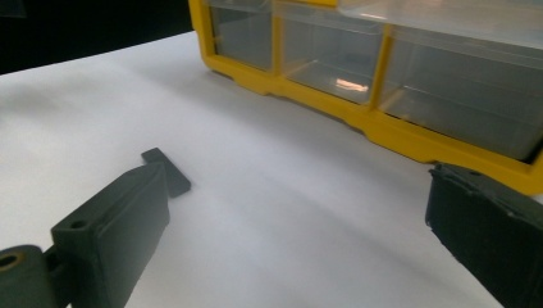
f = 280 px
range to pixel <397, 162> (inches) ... 9
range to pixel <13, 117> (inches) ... 12
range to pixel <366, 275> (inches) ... 6
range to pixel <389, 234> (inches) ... 7
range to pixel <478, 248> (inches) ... 3
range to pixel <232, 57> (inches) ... 15
